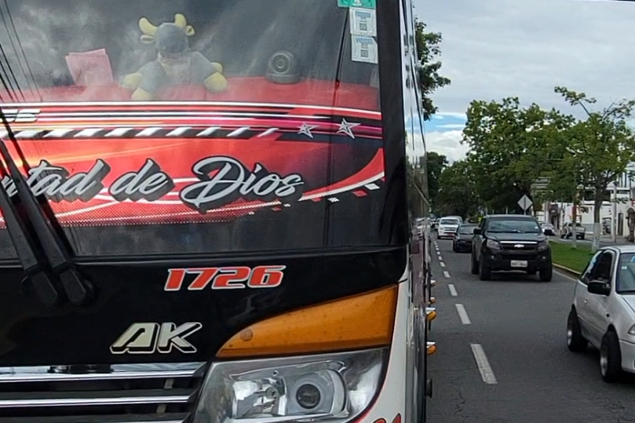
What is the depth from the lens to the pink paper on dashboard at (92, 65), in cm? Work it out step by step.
Edges: (69, 71), (111, 66)
True size parallel to the image plane: about 12.0 cm
Size in the image = sqrt((111 - 69)^2 + (71 - 66)^2) = 42 px
Focal length: about 940 px
Depth = focal length * true size / size in the image = 940 * 12.0 / 42 = 268.6 cm
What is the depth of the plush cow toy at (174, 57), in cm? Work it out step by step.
Edges: (122, 81), (227, 81)
True size parallel to the image plane: about 30.4 cm
Size in the image = 227 - 122 = 105 px
Depth = focal length * true size / size in the image = 940 * 30.4 / 105 = 272.2 cm
